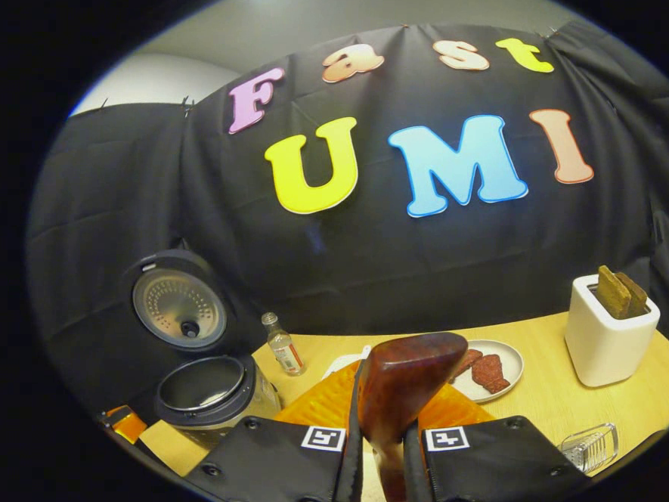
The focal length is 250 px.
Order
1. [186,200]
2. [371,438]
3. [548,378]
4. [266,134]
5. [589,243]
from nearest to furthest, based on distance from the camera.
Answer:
[371,438], [548,378], [589,243], [266,134], [186,200]

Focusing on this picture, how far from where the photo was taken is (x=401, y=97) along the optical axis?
1.907 ft

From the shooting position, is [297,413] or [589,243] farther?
[589,243]

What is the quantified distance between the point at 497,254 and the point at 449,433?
660 mm

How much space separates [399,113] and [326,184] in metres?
0.332

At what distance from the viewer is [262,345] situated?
2.709ft

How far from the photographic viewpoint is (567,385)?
20.8 cm

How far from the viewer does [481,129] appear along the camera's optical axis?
1.695ft

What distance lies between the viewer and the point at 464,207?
1.890ft

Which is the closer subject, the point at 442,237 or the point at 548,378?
the point at 548,378

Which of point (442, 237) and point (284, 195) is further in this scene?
point (284, 195)

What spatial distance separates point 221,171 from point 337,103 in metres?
0.505

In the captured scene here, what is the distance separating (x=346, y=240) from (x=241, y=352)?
0.448 metres

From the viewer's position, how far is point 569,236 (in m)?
0.462

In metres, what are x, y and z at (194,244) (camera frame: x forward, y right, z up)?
(0.905, -0.601, 0.038)

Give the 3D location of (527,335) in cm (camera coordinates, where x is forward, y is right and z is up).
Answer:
(41.8, 46.3, -23.8)

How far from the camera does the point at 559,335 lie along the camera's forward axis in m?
0.350

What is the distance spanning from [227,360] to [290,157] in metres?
0.655

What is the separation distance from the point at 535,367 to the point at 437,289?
0.377 metres

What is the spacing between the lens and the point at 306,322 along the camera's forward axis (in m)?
0.808

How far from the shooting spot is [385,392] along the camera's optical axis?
59mm

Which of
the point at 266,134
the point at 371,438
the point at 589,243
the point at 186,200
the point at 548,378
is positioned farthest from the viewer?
the point at 186,200

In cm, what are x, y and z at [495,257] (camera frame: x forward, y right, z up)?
(56.4, 44.5, -1.6)
